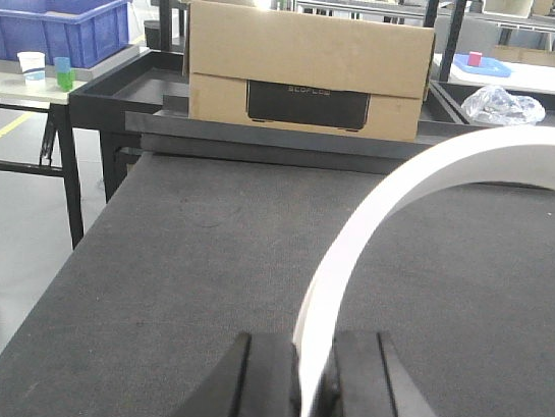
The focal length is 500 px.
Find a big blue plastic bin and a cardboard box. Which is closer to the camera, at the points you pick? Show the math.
Big blue plastic bin: at (86, 31), depth ≈ 153.9 cm
Cardboard box: at (269, 68), depth ≈ 98.0 cm
Compare the depths: 98.0 < 153.9
Answer: cardboard box
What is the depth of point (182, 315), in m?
0.62
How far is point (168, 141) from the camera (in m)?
1.02
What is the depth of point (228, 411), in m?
0.08
